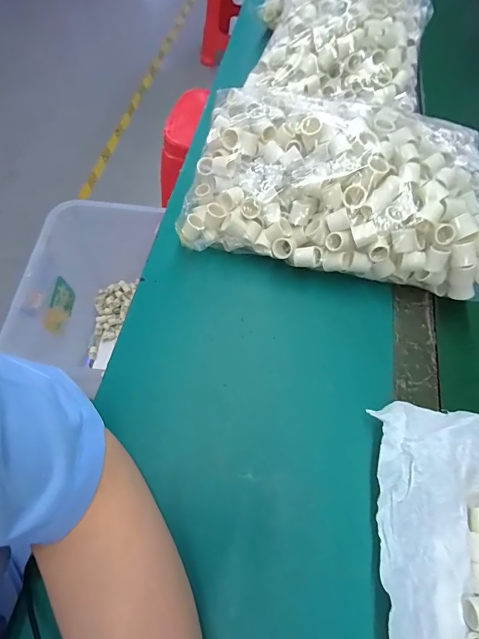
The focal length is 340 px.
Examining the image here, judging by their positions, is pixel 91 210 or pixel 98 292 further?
pixel 98 292

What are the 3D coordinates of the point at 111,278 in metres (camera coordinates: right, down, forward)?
(-0.417, -0.130, 1.111)

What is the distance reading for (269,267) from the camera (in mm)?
428

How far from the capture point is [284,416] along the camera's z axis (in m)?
0.35

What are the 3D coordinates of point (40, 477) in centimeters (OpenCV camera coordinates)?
(-11.9, 9.4, 19.6)

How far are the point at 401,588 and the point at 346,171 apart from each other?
1.248 feet

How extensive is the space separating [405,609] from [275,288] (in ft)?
1.04

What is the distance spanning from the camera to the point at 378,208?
0.37 m

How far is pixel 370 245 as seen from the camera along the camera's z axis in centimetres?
37.8

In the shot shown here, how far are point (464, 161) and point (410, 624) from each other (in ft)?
1.48

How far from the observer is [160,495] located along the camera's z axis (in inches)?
12.52

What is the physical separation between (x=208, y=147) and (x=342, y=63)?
0.25 metres

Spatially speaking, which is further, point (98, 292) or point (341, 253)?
point (98, 292)

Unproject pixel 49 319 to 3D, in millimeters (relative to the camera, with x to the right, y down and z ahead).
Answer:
(-467, 2, 833)

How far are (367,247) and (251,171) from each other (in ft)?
0.55

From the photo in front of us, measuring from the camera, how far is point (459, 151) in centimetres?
41.5

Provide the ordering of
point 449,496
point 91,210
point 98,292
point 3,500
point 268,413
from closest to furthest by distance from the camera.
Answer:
point 3,500 → point 449,496 → point 268,413 → point 91,210 → point 98,292

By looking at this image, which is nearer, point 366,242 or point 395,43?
point 366,242

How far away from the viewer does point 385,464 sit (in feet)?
0.98

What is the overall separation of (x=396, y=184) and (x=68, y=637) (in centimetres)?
46.3

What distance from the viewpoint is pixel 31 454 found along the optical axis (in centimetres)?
19.2

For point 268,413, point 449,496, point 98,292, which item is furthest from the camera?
point 98,292

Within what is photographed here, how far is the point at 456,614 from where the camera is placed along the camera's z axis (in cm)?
25.4
